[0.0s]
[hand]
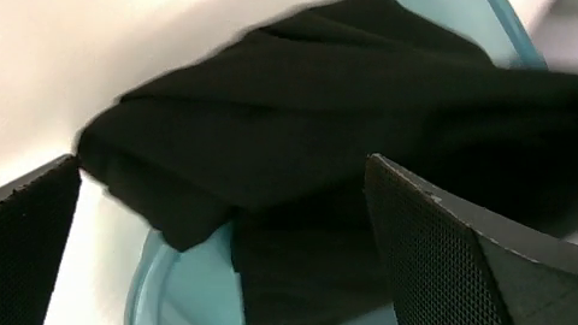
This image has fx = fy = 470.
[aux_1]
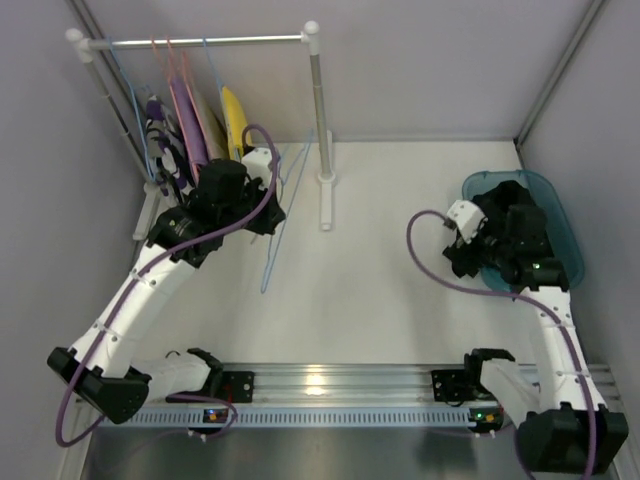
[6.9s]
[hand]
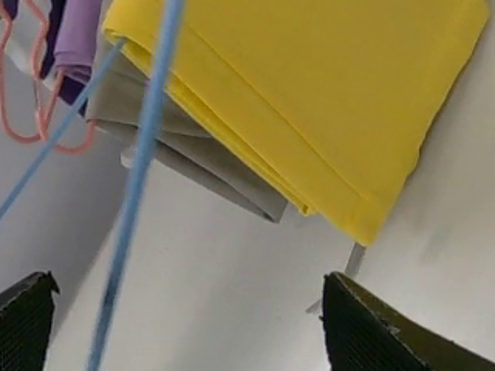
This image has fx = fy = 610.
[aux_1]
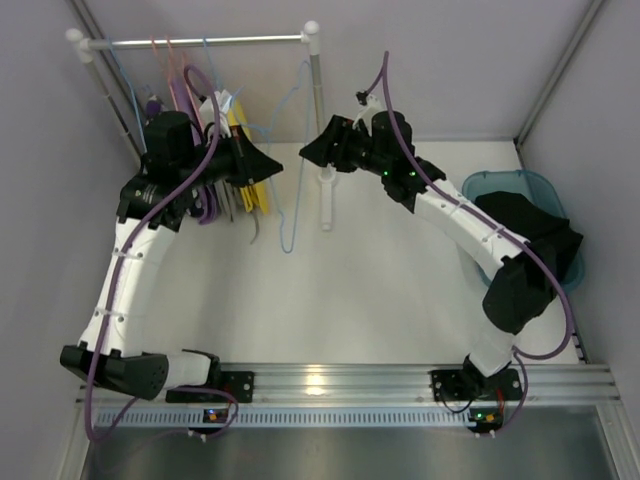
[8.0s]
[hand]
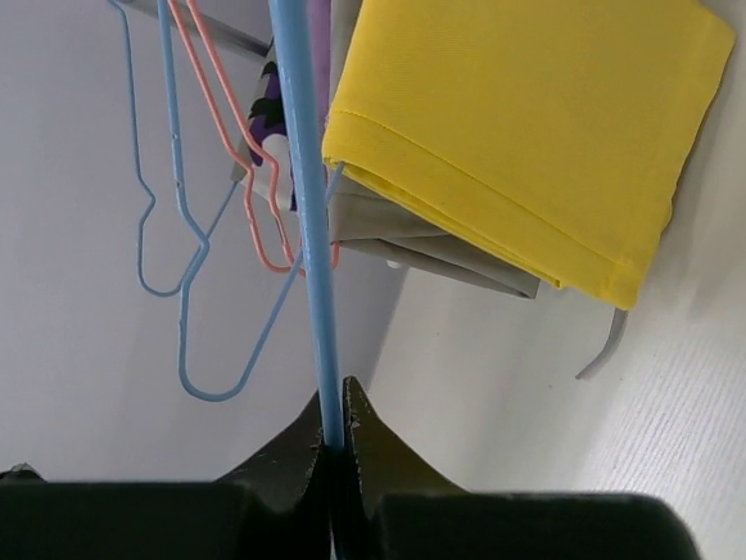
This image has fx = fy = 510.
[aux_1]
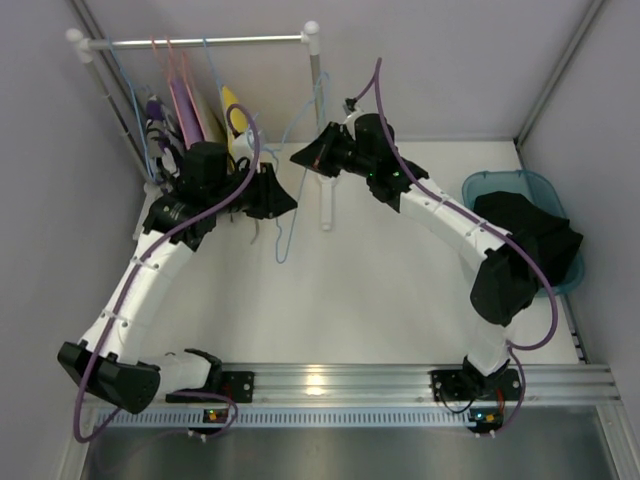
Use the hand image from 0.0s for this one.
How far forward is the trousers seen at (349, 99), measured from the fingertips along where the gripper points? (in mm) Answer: Around 71 millimeters to go.
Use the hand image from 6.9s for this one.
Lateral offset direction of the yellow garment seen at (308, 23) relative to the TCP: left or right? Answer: For the yellow garment seen at (308, 23), it's right.
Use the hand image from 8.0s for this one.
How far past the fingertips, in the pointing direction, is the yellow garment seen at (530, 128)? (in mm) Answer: 193 millimeters in the pointing direction.
